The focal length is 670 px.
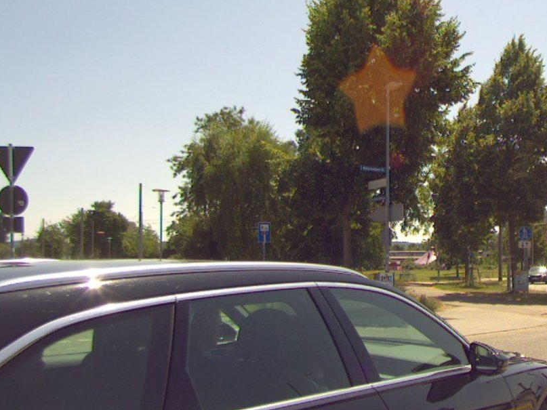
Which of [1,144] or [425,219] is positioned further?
[425,219]

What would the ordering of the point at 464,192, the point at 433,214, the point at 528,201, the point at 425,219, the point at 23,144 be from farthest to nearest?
the point at 425,219, the point at 433,214, the point at 464,192, the point at 528,201, the point at 23,144

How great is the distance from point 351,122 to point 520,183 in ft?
33.3

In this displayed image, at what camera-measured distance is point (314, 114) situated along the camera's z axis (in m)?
22.6

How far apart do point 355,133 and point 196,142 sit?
2445 centimetres

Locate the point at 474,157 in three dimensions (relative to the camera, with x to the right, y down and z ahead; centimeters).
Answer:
(913, -212, 2958)

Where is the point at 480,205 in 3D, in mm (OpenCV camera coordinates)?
(9381, -51, 29296)

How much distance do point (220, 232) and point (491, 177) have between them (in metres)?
21.4

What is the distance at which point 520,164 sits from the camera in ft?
92.3

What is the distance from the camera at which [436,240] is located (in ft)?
201

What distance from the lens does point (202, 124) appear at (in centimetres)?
5441

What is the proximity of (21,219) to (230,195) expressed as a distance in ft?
95.3

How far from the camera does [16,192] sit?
1447cm

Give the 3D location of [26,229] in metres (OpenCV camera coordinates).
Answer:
(-4.88, 0.50, 14.39)

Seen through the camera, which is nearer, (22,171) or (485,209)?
(22,171)

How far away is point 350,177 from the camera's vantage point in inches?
912

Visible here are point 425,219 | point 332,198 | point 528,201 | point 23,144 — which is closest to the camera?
point 23,144

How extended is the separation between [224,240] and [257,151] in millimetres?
6454

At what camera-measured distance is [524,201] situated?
1126 inches

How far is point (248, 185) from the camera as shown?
43170 mm

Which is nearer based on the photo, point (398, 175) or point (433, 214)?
point (398, 175)

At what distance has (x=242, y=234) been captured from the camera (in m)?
45.1

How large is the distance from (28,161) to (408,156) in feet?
47.7
